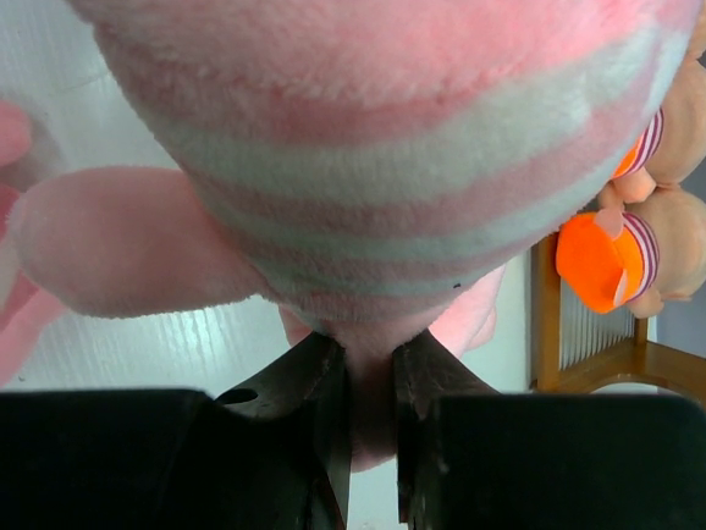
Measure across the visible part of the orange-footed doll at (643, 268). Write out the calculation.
Real span ≈ 9.4 cm
Endpoints: (625, 210), (657, 313)
Span in the image = √((657 − 625)² + (313 − 210)²) = 108 px
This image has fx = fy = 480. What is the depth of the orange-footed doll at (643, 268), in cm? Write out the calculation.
Depth = focal length × real span ÷ span in the image = 480 × 9.4 ÷ 108 = 41.8 cm
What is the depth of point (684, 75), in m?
0.396
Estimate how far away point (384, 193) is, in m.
0.070
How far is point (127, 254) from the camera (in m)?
0.085
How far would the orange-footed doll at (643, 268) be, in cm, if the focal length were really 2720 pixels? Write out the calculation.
Depth = focal length × real span ÷ span in the image = 2720 × 9.4 ÷ 108 = 236.7 cm
